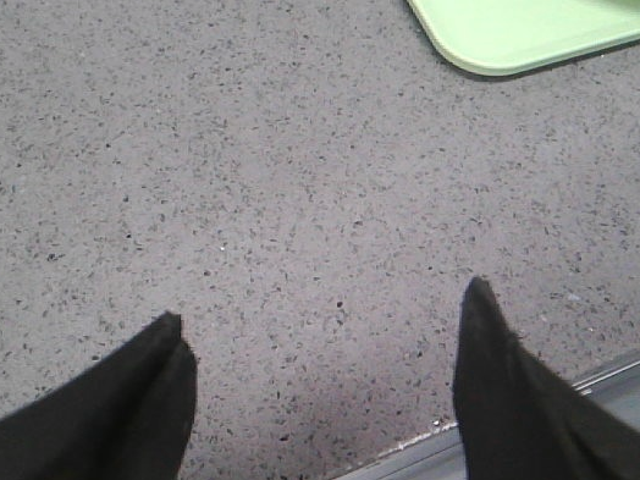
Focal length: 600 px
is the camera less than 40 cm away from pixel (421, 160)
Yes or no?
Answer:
yes
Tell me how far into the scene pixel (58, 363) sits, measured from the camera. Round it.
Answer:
approximately 25 cm
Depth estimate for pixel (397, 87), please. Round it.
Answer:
approximately 32 cm
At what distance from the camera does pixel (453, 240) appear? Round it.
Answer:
approximately 28 cm
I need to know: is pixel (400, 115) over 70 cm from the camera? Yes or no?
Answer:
no
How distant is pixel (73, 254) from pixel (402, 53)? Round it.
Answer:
approximately 20 cm
